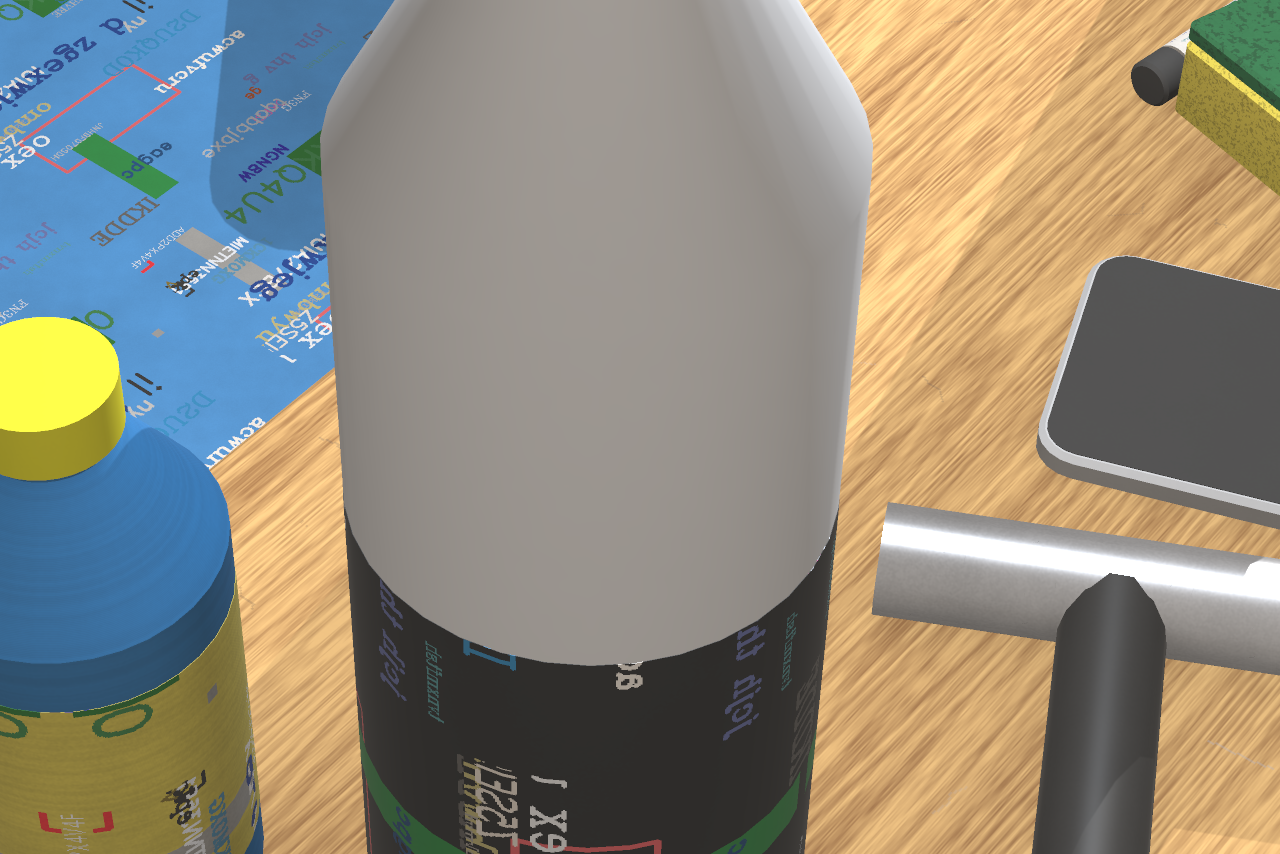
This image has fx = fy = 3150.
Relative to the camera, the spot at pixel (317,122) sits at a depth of 195.6 centimetres.
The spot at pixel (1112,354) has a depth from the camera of 78.9 centimetres.
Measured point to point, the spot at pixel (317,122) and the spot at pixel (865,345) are 119.5 centimetres apart.
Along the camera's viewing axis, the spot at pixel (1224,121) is 84.8 centimetres out.
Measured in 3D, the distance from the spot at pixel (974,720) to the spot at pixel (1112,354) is 11.9 centimetres.
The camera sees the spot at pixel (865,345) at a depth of 80.1 centimetres.
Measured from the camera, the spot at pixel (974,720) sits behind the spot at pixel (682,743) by 17.1 centimetres.
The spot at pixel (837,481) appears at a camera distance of 54.1 centimetres.
